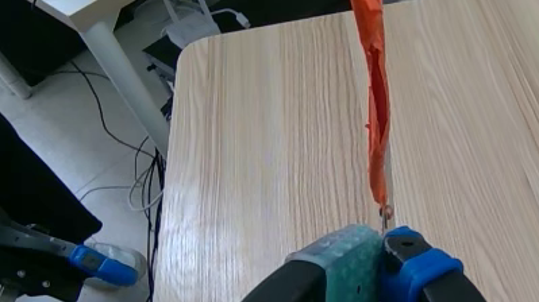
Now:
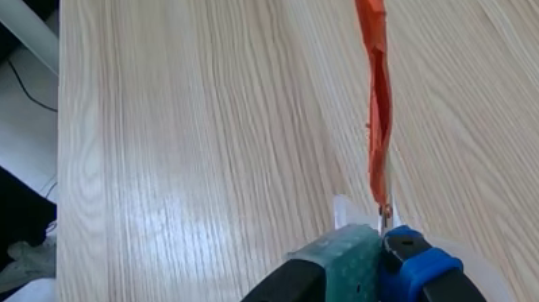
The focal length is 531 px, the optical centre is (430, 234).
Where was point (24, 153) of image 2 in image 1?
[65, 152]
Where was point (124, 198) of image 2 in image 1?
[212, 278]
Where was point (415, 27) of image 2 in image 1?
[469, 177]
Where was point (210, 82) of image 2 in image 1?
[294, 189]
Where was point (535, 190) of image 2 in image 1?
out of view
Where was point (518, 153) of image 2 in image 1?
out of view
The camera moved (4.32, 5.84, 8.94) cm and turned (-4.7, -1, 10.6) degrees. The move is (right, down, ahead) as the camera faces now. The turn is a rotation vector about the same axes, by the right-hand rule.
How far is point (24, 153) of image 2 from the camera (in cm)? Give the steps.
In image 1: (65, 152)
Lens distortion: too large to triangulate
Depth by eye ~ 145.9 cm
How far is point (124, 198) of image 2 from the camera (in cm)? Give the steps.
In image 1: (212, 278)
Lens distortion: small
With the camera's turn undone = (212, 278) rotated by (4.7, 1, -10.6) degrees = (232, 272)
Parallax in x = 232 - 124 = 108 px
Pixels from centre = 232 - 430 = -198 px
Depth = (focal length * move right - pixels from centre * move ahead) / parallax = (531 * 4.32 - (-198) * 8.94) / 108 = (2293.92 - (-1770.12)) / 108 = 4064.04 / 108 = 37.6 cm
